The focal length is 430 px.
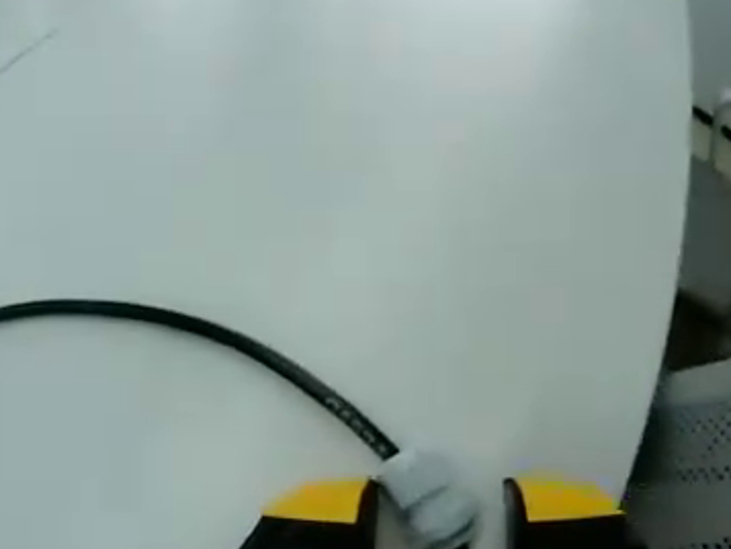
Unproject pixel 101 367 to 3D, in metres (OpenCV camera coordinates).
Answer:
(-0.104, 0.034, 0.143)

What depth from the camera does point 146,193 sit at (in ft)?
0.62

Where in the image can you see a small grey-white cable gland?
(428,498)

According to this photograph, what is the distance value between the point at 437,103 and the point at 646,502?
22.5 centimetres

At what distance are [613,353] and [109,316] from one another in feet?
0.67

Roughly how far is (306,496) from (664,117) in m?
0.33

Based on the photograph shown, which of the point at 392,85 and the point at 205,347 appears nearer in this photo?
the point at 205,347

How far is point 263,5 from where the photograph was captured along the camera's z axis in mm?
305

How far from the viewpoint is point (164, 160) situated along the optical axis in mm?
201

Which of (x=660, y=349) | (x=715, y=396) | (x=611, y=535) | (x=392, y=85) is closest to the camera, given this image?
(x=611, y=535)

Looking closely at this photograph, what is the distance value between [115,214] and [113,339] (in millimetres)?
65

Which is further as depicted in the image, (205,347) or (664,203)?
(664,203)

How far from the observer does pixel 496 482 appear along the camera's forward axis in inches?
4.93

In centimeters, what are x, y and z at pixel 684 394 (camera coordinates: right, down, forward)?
(12.7, 4.9, 13.5)

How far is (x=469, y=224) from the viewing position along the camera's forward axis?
7.20 inches

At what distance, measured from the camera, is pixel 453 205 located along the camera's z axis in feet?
0.62

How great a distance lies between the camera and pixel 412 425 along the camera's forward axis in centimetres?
13.7

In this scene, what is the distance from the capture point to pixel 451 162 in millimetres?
203
